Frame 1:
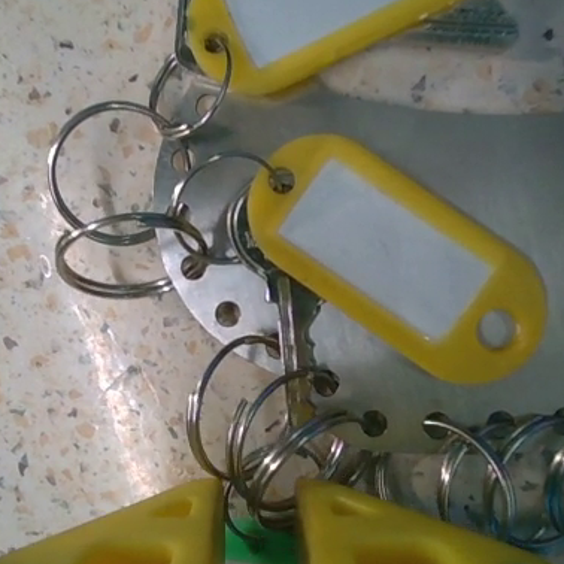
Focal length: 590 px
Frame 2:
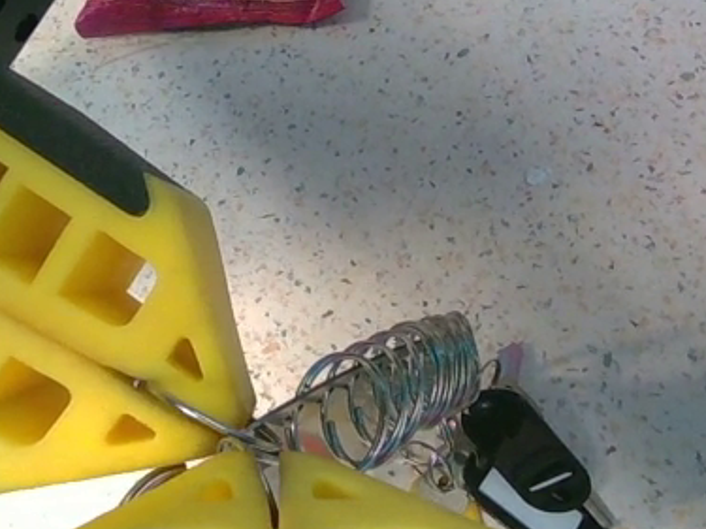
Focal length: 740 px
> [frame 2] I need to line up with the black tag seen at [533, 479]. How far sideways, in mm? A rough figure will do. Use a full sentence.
I need to move sideways to line up with the black tag seen at [533, 479], and the move is 81mm right.
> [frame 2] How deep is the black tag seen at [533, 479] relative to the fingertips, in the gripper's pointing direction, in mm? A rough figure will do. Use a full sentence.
Along the tool axis, the black tag seen at [533, 479] sits beyond the tool tip by 102mm.
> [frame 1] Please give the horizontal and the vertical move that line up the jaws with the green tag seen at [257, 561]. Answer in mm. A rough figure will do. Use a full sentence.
To center the green tag seen at [257, 561] on the tool axis, the gripper moves 0mm left and 14mm down.
